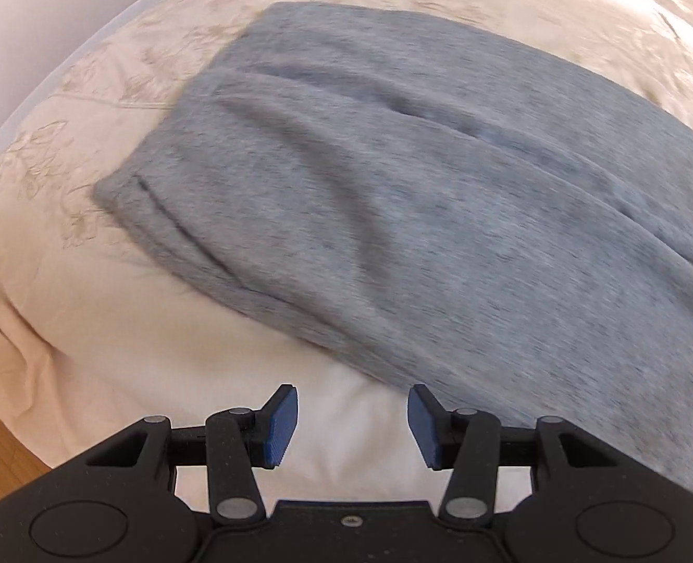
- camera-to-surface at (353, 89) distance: 30 centimeters
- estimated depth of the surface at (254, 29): 37 centimeters
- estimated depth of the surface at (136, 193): 28 centimeters
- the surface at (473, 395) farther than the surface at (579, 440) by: 12 centimeters
